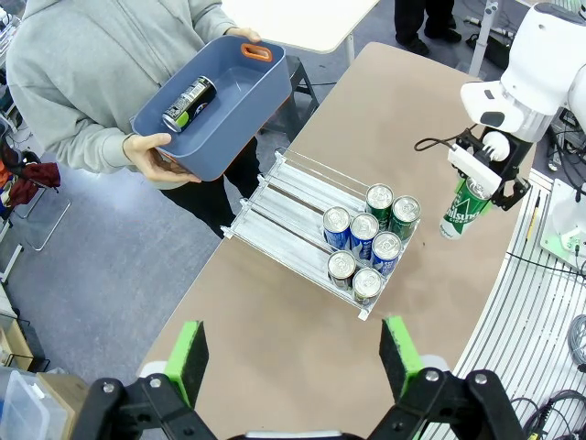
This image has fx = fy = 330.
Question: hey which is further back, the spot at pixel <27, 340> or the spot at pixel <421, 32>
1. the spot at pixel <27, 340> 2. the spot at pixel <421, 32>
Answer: 2. the spot at pixel <421, 32>

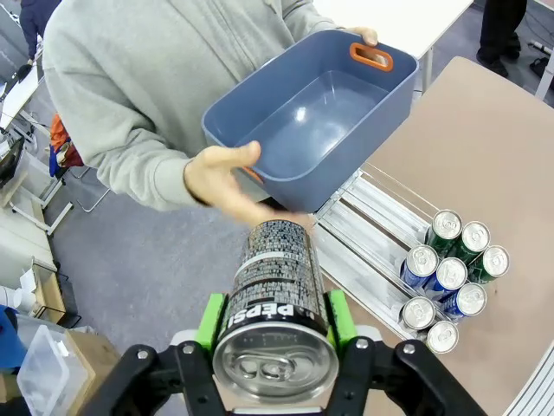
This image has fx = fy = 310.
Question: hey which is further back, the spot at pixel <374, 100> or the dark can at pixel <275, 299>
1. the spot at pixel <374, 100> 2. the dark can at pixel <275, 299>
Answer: 1. the spot at pixel <374, 100>

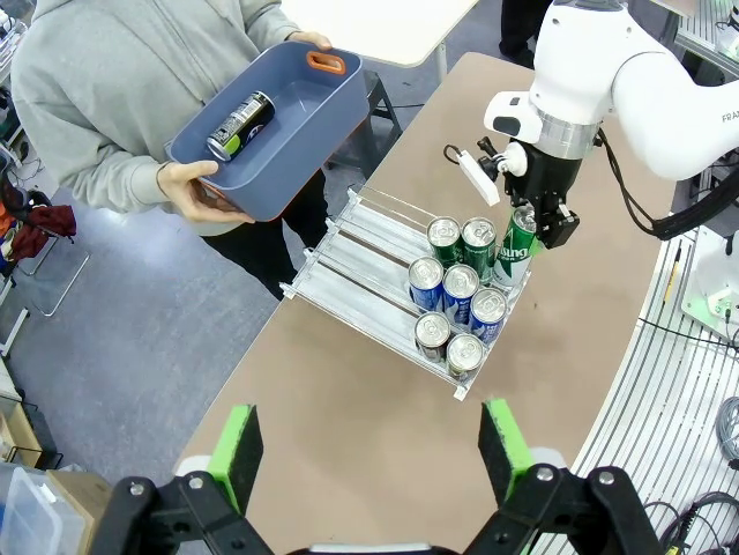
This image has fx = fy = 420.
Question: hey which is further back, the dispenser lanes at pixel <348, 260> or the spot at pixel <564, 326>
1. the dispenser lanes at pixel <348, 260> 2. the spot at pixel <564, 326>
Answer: 1. the dispenser lanes at pixel <348, 260>

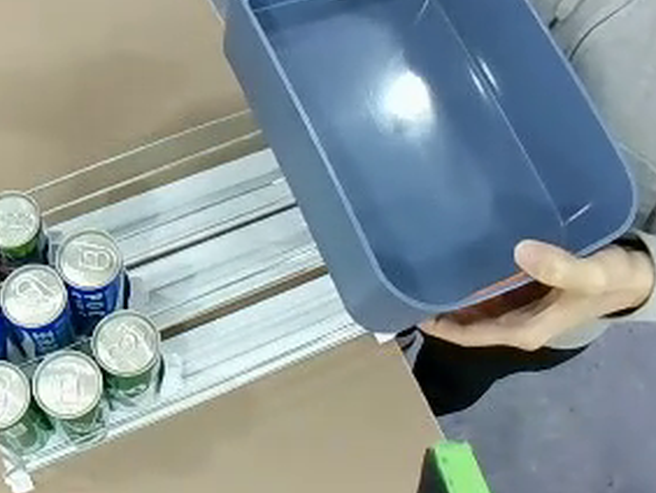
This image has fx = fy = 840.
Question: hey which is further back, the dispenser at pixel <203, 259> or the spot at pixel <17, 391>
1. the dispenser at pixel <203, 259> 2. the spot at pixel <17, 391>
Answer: 1. the dispenser at pixel <203, 259>

